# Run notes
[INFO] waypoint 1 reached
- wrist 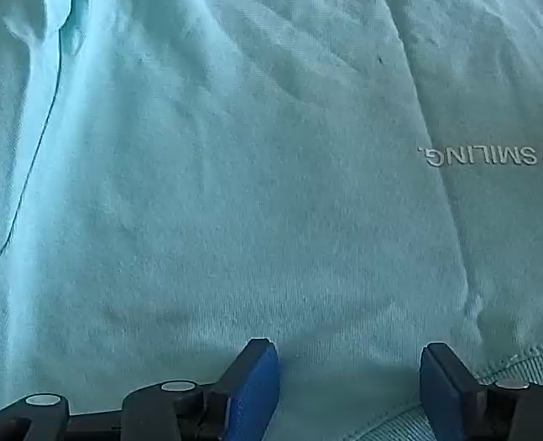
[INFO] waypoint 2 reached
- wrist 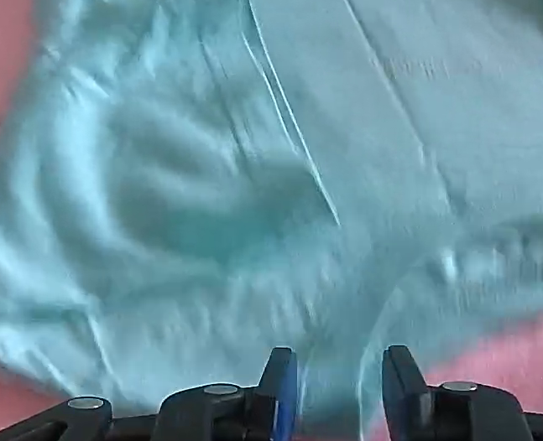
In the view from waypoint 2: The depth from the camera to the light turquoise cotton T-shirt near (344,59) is twenty-six centimetres.
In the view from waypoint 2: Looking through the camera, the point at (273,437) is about ten centimetres away.
